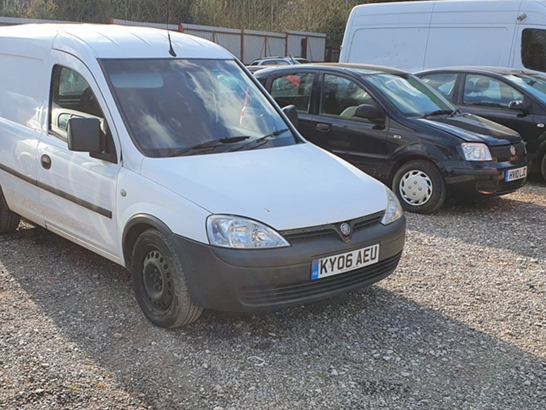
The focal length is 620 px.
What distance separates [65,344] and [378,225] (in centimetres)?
211

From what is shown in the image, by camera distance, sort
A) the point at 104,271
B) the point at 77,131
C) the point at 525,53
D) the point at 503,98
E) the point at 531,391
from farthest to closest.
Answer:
the point at 525,53 > the point at 503,98 > the point at 104,271 > the point at 77,131 > the point at 531,391

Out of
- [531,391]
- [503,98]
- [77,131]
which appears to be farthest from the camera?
[503,98]

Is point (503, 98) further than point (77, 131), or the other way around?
point (503, 98)

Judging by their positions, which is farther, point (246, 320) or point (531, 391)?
point (246, 320)

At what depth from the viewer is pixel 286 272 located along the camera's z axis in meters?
3.51

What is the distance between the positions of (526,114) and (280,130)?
16.7 feet

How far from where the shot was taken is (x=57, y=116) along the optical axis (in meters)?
4.61

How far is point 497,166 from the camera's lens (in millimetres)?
6886

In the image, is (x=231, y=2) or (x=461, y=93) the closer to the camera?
(x=461, y=93)

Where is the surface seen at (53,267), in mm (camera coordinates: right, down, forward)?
(-1814, 516, 4984)

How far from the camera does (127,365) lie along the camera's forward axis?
11.4 feet

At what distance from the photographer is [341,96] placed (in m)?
7.55

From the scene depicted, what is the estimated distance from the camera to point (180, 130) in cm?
421

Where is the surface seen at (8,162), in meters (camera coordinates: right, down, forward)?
(-2.25, -0.36, 5.16)

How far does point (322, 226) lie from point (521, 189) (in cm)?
553

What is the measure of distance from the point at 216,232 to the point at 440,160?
408 cm

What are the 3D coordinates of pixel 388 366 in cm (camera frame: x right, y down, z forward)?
(66, 93, 358)

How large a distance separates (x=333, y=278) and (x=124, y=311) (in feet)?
4.87

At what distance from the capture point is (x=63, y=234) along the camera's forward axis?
15.5 feet

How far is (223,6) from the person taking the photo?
2408 centimetres

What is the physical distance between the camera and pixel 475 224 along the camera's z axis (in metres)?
6.67

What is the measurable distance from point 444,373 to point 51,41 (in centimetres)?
371
